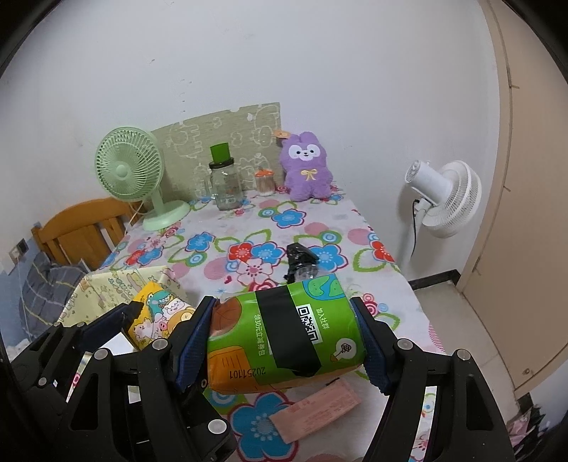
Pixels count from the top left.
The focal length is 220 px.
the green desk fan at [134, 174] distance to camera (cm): 44
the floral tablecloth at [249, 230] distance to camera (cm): 51
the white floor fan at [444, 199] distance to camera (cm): 57
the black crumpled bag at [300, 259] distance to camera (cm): 35
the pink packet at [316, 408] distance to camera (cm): 18
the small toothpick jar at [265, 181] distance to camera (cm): 64
